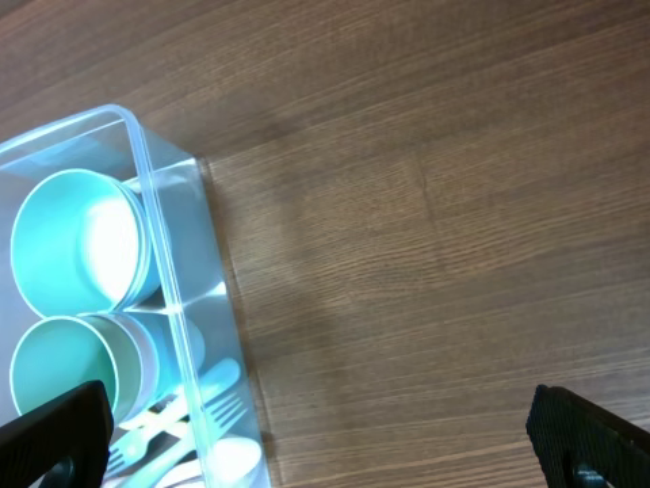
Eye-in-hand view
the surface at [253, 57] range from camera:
37.4 cm.
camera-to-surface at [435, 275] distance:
32.5 cm.
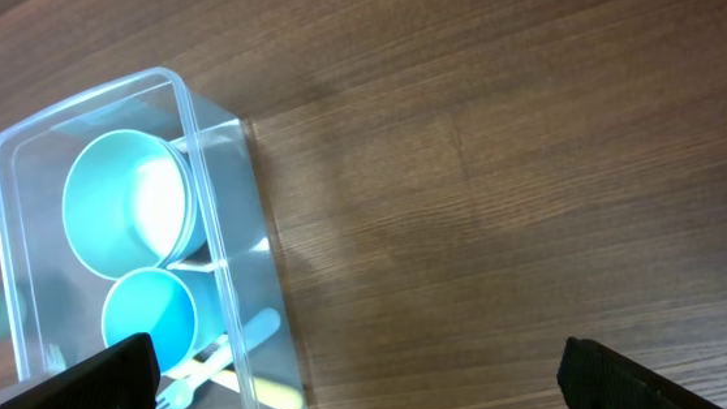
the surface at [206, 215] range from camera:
27.8 cm.
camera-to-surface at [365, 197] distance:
35.0 cm.
